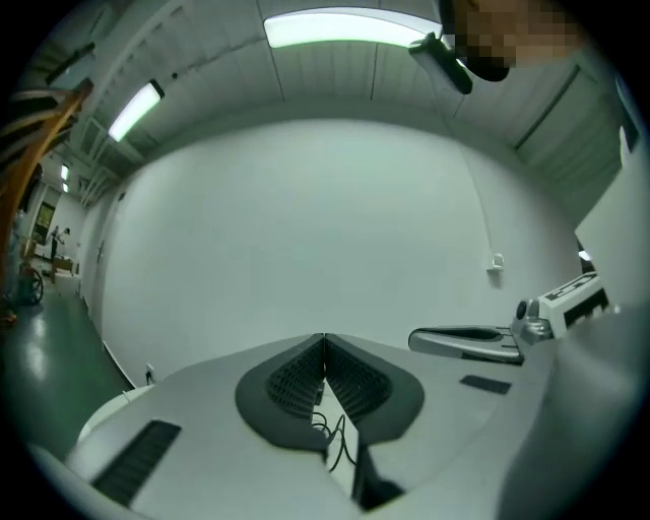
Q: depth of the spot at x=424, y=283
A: 52.2 centimeters
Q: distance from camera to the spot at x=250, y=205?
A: 67.5 centimeters
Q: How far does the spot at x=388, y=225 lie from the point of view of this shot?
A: 58.9 centimeters
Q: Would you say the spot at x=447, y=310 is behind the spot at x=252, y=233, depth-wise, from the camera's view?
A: Nope
